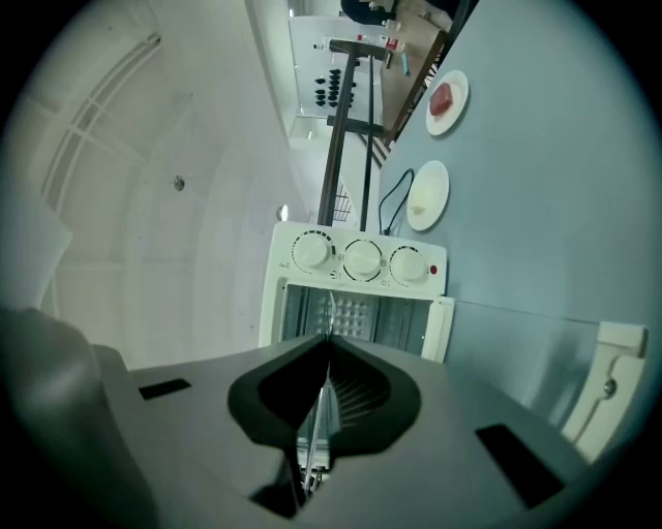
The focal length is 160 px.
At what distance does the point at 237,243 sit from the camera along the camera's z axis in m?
3.41

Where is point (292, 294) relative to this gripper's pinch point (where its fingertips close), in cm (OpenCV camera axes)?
(-4.6, -1.0, 9.3)

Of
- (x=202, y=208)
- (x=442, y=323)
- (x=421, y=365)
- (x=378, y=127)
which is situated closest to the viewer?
(x=421, y=365)

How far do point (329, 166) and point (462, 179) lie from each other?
2.390 feet

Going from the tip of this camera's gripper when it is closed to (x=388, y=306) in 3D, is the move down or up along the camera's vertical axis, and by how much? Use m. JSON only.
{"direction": "down", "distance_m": 0.056}

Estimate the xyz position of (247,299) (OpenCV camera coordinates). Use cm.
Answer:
(-230.5, 100.5, 388.7)

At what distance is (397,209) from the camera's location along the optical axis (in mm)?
418

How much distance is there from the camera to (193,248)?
7.502ft

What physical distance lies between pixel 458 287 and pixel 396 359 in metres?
0.19

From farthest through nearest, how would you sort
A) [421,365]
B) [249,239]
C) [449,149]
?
[249,239] → [449,149] → [421,365]

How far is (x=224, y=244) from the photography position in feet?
9.95

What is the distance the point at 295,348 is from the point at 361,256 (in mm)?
127

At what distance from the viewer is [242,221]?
346.1 cm

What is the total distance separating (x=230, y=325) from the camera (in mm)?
3221

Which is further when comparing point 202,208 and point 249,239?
point 249,239

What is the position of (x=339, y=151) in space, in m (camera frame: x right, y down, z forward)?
(0.041, -0.623, 0.767)

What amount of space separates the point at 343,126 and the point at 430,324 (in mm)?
1089

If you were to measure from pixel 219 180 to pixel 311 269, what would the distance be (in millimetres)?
3686

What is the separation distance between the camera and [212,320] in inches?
108.09

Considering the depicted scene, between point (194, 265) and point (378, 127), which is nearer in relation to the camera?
point (378, 127)

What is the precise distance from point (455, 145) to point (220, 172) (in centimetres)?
378.3

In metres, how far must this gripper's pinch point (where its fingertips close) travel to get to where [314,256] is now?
0.09

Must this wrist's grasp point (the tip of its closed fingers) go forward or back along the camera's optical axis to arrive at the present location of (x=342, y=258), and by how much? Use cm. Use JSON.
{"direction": "forward", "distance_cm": 8.1}

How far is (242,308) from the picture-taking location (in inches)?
145.13

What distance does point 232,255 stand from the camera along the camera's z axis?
3.29 meters

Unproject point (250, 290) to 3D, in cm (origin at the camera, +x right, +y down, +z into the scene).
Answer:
(-227.1, 79.7, 402.0)

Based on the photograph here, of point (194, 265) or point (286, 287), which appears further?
point (194, 265)
